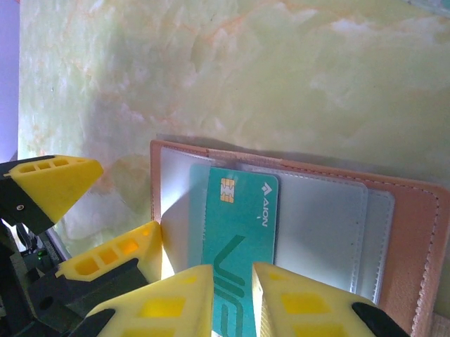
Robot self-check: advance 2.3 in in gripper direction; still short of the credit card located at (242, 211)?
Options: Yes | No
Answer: No
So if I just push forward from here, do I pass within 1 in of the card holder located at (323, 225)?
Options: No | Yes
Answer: No
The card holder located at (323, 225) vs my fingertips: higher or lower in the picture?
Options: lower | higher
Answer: higher
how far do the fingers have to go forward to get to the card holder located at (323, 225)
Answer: 2.1 cm
